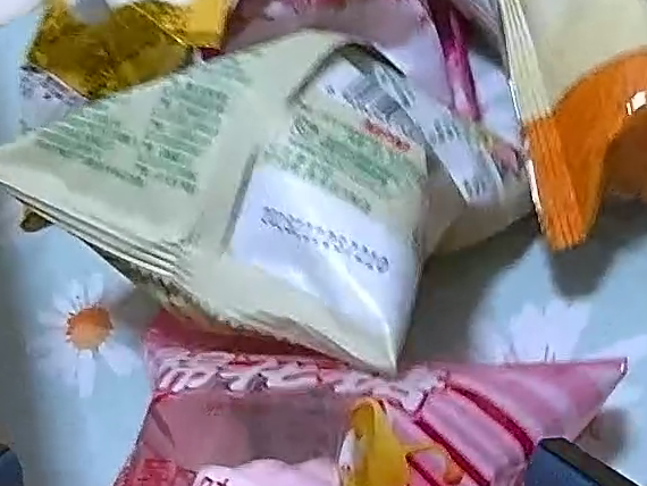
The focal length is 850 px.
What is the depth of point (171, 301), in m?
0.18
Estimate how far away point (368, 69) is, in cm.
18.7
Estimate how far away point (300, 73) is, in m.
0.17
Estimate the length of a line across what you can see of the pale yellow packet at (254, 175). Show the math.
Physical size ≈ 6.9 cm
Opposite edges: (170, 301), (345, 41)
Size in the image = sqrt((345 - 170)^2 + (301 - 41)^2) = 313 px
